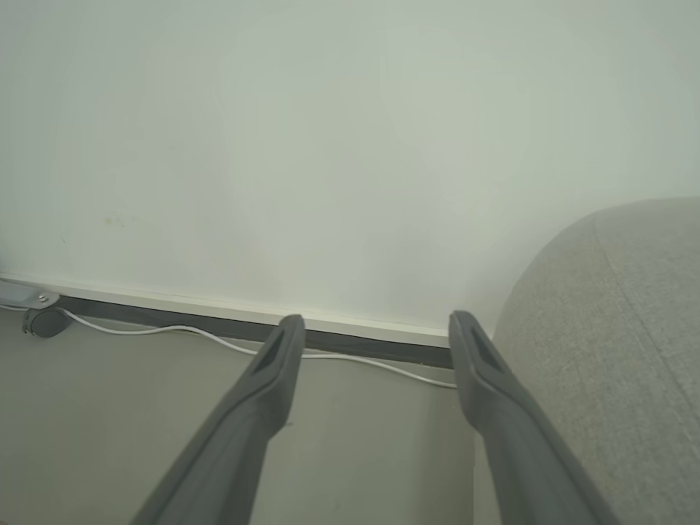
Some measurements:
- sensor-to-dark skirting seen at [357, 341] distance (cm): 57.5
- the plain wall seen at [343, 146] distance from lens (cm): 42.0
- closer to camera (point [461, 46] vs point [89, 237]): point [461, 46]
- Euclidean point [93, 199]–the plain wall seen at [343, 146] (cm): 41.2
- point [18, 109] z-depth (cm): 51.6
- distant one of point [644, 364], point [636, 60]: point [636, 60]
